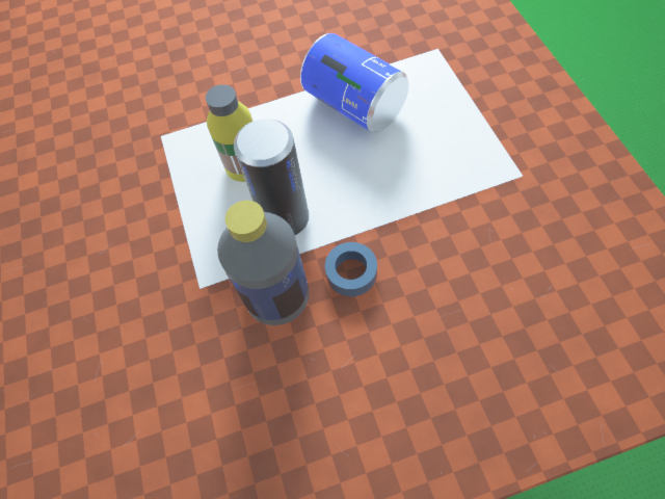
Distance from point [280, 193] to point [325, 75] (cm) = 18
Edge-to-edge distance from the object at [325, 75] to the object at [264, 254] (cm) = 18
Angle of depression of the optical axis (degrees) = 62
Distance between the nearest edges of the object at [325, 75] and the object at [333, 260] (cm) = 14
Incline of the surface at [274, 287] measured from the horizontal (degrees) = 90
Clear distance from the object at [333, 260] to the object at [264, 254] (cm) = 2
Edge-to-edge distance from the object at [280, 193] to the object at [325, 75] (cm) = 11
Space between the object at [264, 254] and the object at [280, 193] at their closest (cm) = 3
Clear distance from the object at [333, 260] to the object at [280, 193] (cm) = 5
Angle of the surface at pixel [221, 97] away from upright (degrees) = 90
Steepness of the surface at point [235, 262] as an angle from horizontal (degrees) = 56
